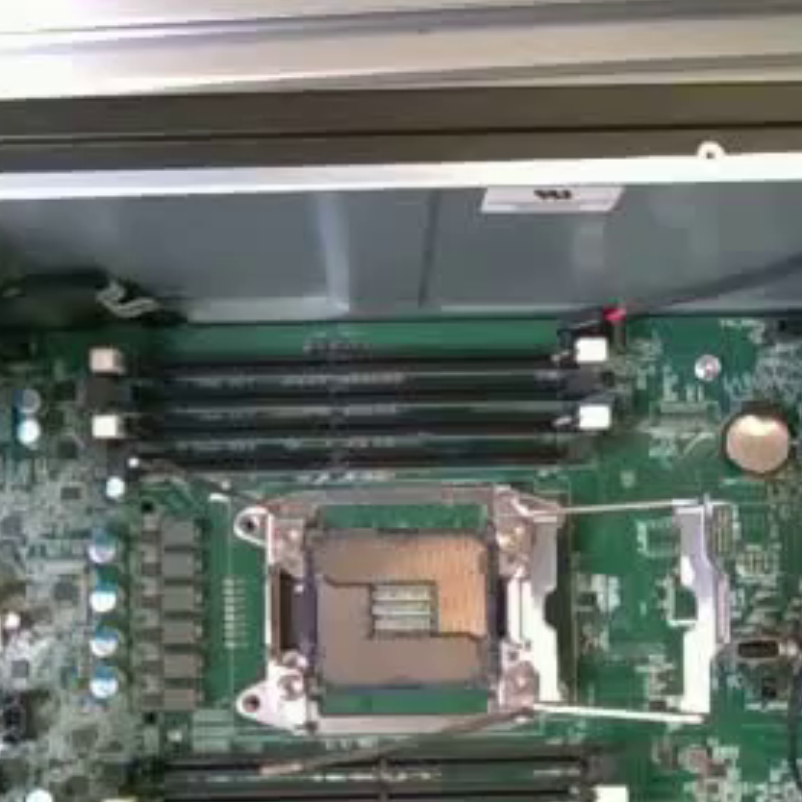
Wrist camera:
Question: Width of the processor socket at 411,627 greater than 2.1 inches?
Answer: yes

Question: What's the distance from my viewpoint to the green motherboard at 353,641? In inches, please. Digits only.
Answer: 14.0

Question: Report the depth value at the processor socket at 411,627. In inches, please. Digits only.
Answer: 14.0

